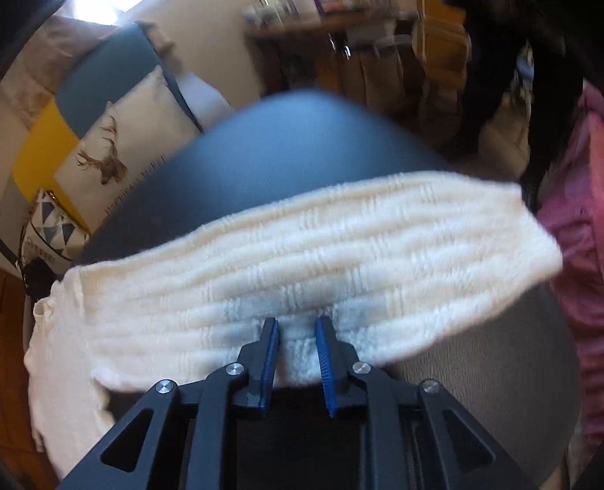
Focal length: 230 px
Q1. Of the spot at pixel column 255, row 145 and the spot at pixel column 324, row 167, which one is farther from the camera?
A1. spot at pixel column 255, row 145

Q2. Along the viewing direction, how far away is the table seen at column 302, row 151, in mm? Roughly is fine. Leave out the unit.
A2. 258

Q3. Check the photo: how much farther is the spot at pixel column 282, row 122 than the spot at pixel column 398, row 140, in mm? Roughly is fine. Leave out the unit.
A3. 71

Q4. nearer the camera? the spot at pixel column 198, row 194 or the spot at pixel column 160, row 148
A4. spot at pixel column 198, row 194

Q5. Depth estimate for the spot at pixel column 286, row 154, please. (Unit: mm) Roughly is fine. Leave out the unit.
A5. 263

